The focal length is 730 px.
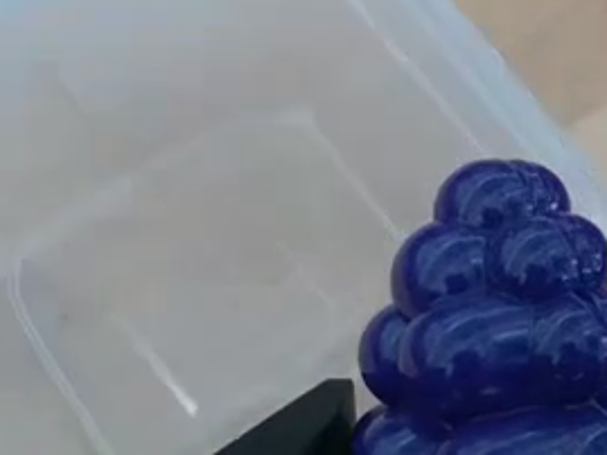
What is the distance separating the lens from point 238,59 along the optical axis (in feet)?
0.665

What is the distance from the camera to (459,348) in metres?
0.085

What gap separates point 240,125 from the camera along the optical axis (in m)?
0.195

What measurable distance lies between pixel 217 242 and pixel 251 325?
0.073 feet

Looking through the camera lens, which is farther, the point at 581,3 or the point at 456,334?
the point at 581,3

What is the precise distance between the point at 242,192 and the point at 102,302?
41 millimetres

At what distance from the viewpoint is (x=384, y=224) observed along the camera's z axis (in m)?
0.185

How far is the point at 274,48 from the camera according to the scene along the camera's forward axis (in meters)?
0.204

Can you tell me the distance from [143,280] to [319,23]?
84 millimetres

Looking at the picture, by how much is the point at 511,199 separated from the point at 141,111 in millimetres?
120

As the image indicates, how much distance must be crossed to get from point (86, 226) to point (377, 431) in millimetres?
114

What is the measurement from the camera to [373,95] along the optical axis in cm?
19.9

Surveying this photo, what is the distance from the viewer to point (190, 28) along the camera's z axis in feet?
0.676

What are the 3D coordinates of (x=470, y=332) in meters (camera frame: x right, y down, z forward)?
(0.020, 0.013, 0.086)

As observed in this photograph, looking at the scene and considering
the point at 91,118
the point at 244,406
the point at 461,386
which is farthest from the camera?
the point at 91,118

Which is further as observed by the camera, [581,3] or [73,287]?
[581,3]

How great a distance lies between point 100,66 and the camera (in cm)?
20.2

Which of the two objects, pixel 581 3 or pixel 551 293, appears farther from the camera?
pixel 581 3

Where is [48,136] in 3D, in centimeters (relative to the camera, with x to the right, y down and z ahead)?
(-5.9, -2.1, 19.4)

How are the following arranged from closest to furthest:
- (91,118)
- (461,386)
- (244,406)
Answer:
(461,386)
(244,406)
(91,118)

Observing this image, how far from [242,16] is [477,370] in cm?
14.8

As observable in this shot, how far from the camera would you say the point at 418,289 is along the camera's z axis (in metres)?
0.096

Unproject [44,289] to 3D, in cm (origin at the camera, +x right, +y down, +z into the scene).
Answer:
(-5.7, 1.5, 18.0)
